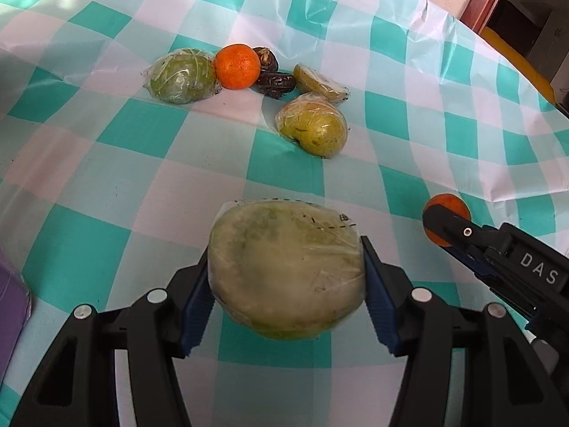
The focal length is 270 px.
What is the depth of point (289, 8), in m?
0.276
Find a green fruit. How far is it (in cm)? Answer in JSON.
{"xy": [310, 121], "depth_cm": 20.6}
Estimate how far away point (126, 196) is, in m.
0.138
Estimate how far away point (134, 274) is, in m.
0.112
